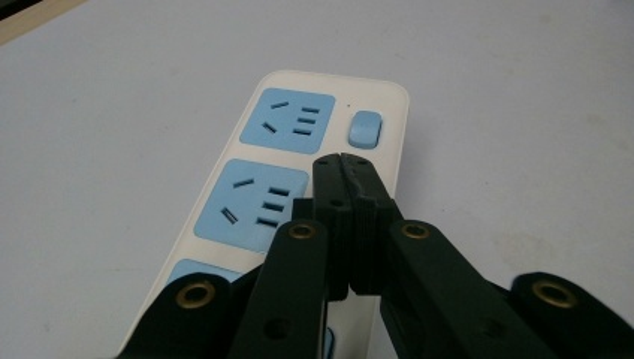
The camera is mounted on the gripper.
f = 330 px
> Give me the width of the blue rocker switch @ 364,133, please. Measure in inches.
0.4 in
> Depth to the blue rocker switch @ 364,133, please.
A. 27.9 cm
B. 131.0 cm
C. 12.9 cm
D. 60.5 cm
C
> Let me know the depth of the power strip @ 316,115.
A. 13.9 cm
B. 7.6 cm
A
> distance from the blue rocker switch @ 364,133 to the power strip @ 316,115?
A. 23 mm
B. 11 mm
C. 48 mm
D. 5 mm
A
